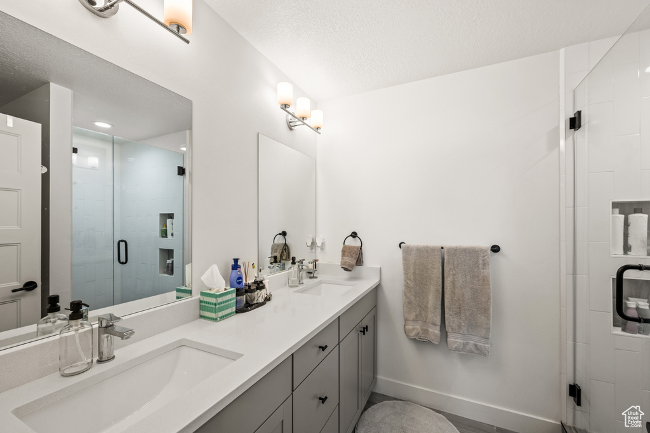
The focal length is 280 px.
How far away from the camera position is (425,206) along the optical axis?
6.73 feet

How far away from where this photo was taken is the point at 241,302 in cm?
139

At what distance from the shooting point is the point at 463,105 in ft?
6.47

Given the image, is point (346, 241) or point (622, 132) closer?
point (622, 132)

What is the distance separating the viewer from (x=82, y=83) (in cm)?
93

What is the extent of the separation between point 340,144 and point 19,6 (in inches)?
73.1

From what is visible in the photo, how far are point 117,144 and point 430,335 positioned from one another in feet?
6.72

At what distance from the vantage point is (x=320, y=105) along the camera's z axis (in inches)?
96.7

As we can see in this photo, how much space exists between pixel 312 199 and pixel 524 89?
1670 mm

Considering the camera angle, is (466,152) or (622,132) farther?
(466,152)

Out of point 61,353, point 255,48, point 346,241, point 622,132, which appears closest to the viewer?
point 61,353

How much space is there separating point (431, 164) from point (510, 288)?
3.25 ft

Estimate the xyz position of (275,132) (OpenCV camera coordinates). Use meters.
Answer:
(-0.35, -0.59, 1.93)

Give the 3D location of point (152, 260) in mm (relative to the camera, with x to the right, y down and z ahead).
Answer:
(-707, 179, 1128)

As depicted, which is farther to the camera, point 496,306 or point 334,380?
point 496,306

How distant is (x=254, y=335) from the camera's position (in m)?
1.09

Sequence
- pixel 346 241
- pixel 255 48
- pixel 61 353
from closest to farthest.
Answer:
pixel 61 353
pixel 255 48
pixel 346 241

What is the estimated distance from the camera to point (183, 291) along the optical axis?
4.08ft

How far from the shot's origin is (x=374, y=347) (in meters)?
2.12

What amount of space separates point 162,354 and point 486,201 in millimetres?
2010

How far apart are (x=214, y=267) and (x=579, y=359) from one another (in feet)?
6.86

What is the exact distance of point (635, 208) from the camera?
43.2 inches

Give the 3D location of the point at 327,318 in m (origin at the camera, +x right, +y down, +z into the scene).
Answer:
(0.01, 0.47, 1.27)
